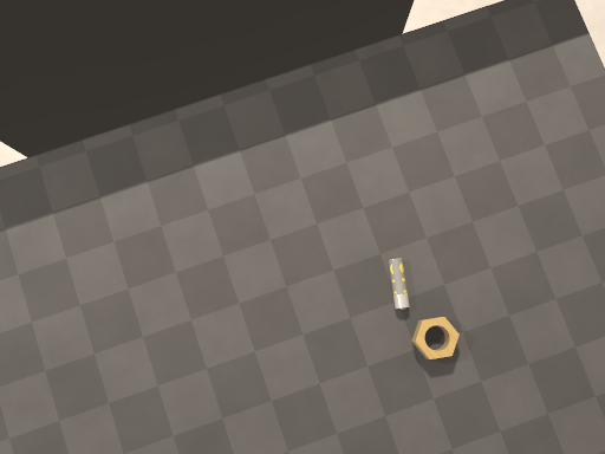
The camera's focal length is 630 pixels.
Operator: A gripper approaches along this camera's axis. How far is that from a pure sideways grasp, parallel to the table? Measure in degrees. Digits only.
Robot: 81
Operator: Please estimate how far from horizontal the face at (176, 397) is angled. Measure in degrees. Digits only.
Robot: 0
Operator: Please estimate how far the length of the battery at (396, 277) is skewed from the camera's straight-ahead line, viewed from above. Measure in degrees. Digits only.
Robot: 8
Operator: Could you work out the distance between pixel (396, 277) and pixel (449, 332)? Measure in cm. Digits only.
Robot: 7.5
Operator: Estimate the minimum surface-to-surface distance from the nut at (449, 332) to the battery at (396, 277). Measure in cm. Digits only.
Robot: 1.7
